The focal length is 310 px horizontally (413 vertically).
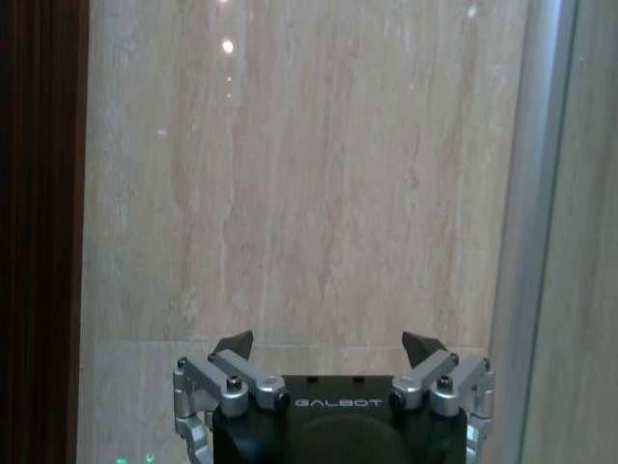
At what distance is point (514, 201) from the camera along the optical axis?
0.41 m

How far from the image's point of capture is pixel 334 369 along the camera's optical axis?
385 mm

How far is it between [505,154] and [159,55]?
43.9 centimetres

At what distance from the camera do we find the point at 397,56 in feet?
1.24

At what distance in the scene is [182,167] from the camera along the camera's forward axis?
0.32 metres

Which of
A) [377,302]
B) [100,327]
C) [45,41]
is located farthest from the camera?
[377,302]

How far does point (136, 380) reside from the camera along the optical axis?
329 millimetres

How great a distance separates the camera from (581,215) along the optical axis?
458mm

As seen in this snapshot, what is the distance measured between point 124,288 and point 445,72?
16.55 inches

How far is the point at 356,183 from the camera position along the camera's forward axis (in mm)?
375

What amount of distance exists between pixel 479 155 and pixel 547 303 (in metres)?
0.20

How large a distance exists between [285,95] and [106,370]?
289 mm

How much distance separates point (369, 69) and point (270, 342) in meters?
0.27

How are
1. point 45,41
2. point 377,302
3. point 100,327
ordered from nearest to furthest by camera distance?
point 45,41 < point 100,327 < point 377,302

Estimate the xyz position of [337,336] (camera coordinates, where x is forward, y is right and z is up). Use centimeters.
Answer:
(38.4, 3.0, -9.2)

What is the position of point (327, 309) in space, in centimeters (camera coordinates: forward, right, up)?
(37.8, 1.8, -6.6)

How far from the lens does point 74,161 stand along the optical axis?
280mm

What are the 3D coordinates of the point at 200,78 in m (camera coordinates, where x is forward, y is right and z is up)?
(0.322, -0.117, 0.122)

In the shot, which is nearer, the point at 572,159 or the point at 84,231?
the point at 84,231

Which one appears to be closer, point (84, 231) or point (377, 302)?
point (84, 231)

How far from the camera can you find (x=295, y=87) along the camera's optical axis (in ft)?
1.14

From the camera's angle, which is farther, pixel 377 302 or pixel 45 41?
pixel 377 302

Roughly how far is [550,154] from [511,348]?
0.19m
